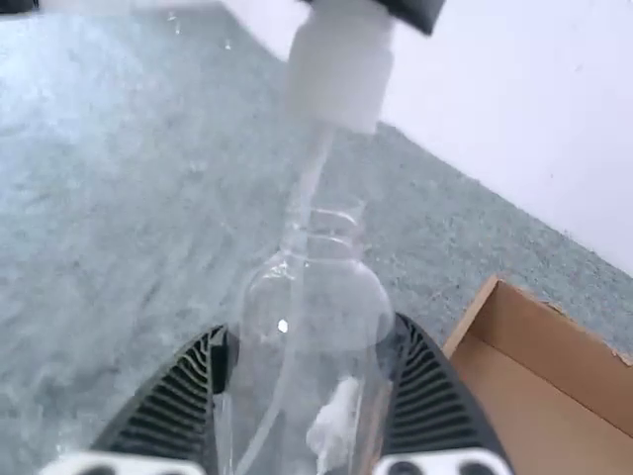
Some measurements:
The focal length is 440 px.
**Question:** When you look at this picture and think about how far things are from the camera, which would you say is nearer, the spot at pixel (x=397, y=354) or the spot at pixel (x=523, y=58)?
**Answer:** the spot at pixel (x=397, y=354)

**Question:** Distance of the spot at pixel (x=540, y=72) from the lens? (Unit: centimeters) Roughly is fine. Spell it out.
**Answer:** forty-two centimetres

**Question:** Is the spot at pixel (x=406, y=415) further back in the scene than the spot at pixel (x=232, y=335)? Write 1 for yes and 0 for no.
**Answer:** 0

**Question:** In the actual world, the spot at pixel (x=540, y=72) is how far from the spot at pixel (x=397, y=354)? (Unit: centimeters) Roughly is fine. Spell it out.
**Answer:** forty centimetres

